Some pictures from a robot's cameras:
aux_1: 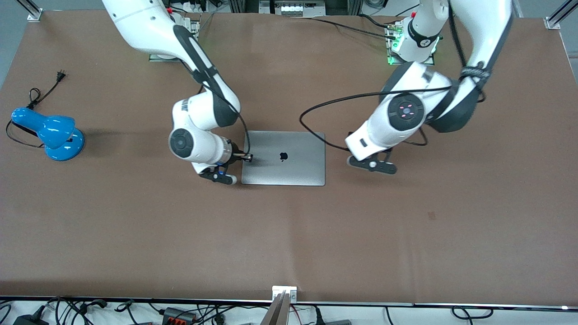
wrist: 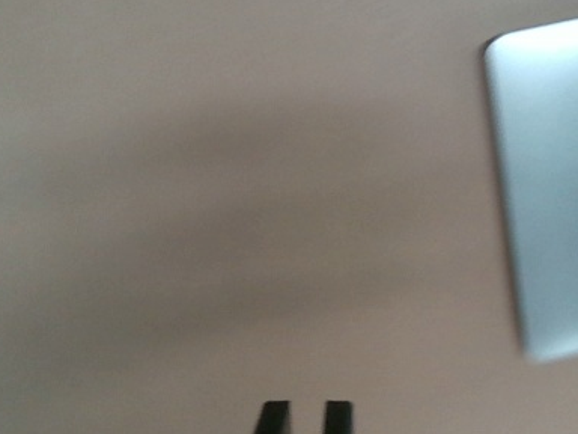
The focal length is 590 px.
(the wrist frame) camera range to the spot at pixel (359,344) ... 0.384 m
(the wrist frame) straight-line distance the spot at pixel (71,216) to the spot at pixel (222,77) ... 0.126 m
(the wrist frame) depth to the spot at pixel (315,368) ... 0.391 m
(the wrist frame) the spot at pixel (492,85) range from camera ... 0.322 m
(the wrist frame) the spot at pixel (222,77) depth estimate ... 0.335 m
